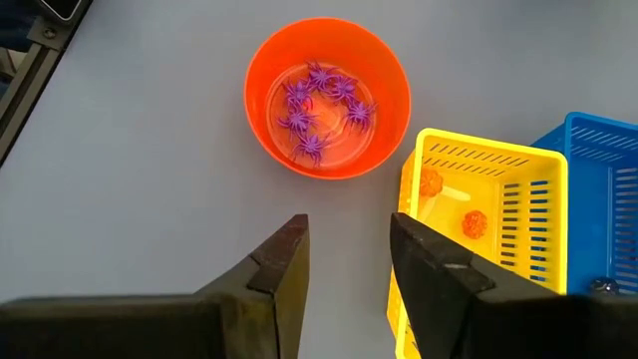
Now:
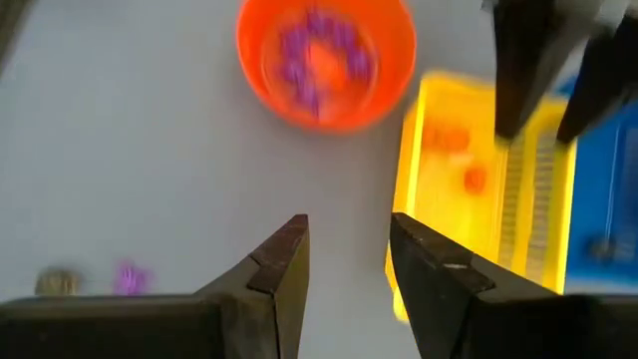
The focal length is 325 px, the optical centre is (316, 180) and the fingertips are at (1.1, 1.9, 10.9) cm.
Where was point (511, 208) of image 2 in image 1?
[509, 249]
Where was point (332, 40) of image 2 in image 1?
[333, 95]
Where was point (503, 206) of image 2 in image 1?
[502, 247]
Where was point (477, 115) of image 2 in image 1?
[472, 163]
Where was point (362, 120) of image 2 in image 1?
[362, 169]
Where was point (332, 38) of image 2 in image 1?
[333, 93]
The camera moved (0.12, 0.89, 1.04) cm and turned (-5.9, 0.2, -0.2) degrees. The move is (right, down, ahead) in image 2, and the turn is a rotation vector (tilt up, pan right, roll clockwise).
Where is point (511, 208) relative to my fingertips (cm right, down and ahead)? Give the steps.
Match in image 1: (509, 249)
Lens distortion: small
Without the rotation = (509, 249) rotated by (5.9, -0.2, 0.2) degrees = (504, 215)
Shift in x = 504 − 511 = -7 px, too small to triangulate
Estimated depth ≈ 25.1 cm
Right of the camera = (x − centre x) × depth ÷ focal length = (511 − 316) × 25.1 ÷ 325 = 15.1 cm
Down from the camera = (y − centre y) × depth ÷ focal length = (208 − 180) × 25.1 ÷ 325 = 2.2 cm
From the fingertips = (right, down, depth) − fingertips = (15.1, 2.2, 25.1) − (1.1, 1.9, 10.9) = (14.0, 0.3, 14.2) cm
Between the fingers? no
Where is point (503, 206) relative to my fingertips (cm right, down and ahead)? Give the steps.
Match in image 1: (502, 247)
Lens distortion: small
Without the rotation = (502, 247) rotated by (5.9, -0.2, 0.2) degrees = (497, 213)
Shift in y = 213 − 206 = 7 px, too small to triangulate
Estimated depth ≈ 25.8 cm
Right of the camera ≈ 15.0 cm
Down from the camera ≈ 2.1 cm
From the fingertips = (right, down, depth) − fingertips = (15.0, 2.1, 25.8) − (1.1, 1.9, 10.9) = (13.9, 0.2, 14.9) cm
Between the fingers? no
